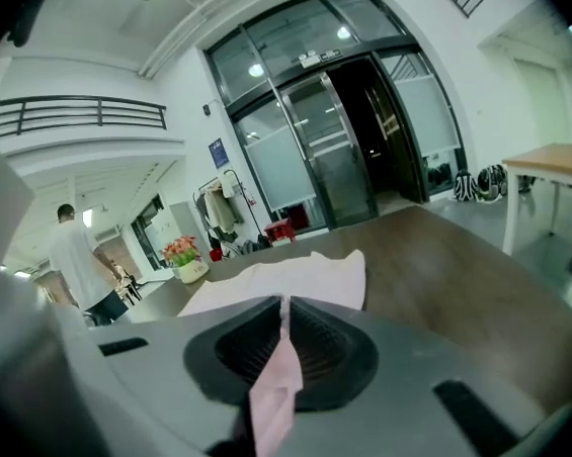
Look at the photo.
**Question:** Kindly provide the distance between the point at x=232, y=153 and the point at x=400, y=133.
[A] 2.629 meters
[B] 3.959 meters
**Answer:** A

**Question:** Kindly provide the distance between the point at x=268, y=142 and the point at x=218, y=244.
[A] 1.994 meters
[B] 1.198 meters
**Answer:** A

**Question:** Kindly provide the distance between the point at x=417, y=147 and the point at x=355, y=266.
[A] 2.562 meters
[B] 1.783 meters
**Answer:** A

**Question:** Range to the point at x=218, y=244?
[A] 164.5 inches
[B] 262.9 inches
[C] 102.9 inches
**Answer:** C

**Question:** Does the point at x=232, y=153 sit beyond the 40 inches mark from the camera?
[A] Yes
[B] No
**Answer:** A

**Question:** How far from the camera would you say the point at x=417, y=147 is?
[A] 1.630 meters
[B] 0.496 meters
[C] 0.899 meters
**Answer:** A

